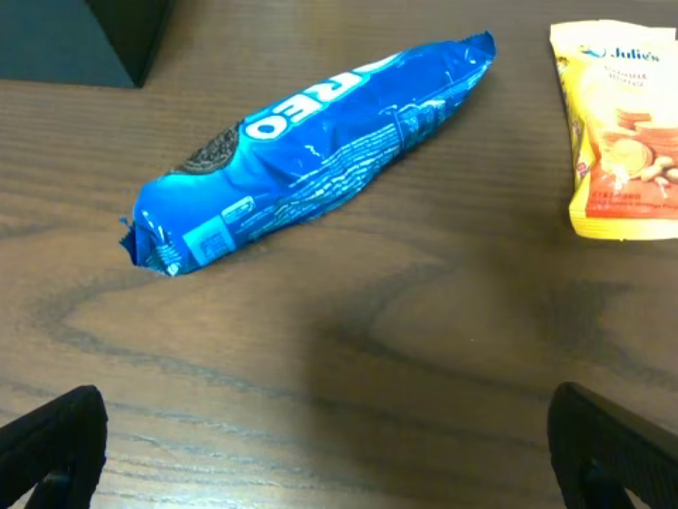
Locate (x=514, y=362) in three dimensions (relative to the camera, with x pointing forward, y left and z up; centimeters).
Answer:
(19.3, -7.3, -4.5)

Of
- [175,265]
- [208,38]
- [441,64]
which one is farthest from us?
[208,38]

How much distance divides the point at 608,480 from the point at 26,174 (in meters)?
0.273

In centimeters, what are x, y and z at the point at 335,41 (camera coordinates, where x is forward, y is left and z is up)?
(26.3, 0.2, 12.3)

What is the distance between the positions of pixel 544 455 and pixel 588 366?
4.1cm

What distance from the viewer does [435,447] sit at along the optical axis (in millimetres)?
182

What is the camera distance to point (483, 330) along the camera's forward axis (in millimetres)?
199

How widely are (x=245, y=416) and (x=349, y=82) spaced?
0.488ft

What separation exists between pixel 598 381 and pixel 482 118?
136 mm

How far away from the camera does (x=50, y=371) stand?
195 mm

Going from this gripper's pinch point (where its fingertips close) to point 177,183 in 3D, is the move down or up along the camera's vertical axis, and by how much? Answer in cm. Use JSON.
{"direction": "up", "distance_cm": 6.3}

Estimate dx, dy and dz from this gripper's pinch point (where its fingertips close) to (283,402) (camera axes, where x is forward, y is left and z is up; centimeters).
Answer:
(9.4, 1.9, -2.7)

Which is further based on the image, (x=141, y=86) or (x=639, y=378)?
(x=141, y=86)

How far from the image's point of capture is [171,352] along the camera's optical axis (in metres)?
0.197

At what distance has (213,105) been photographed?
24.8cm

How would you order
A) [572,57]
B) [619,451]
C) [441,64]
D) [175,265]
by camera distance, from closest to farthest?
[619,451] → [175,265] → [441,64] → [572,57]

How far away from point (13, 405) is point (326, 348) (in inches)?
5.40

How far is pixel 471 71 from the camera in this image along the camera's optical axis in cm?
20.4

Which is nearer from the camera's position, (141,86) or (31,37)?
(31,37)

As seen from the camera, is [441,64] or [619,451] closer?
[619,451]

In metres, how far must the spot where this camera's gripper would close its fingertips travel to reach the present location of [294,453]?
0.098

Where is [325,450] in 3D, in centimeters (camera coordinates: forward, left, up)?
(18.2, 0.5, -7.8)

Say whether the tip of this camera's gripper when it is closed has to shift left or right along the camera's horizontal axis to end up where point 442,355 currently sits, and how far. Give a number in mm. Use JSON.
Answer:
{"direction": "right", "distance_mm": 48}

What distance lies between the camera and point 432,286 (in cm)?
20.7

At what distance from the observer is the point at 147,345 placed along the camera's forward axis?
199 millimetres

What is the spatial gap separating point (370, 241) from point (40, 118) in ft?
0.647

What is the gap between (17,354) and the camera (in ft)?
0.650
